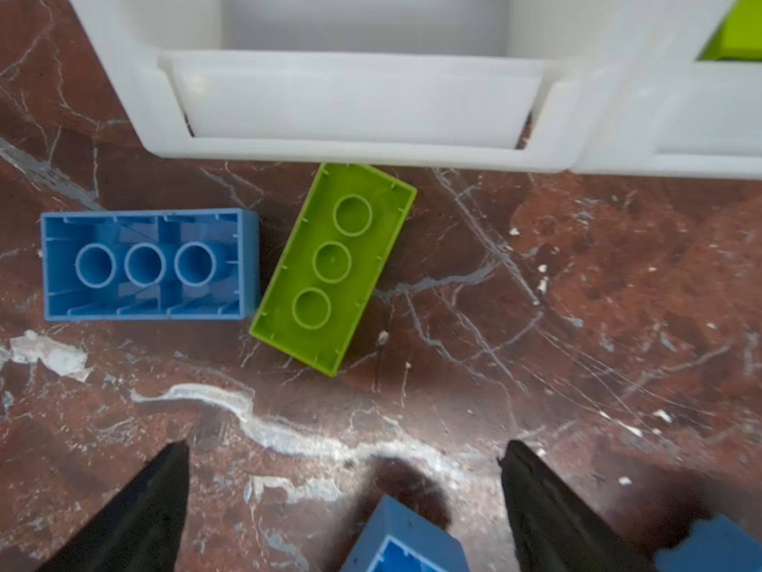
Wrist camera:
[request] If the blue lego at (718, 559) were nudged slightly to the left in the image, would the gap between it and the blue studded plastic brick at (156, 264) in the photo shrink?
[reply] yes
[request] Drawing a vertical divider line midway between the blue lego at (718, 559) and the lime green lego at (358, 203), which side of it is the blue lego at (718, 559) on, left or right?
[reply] right
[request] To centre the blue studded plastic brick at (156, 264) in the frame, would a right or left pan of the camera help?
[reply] left
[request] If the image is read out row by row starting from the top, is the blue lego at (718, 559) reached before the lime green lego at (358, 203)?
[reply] no
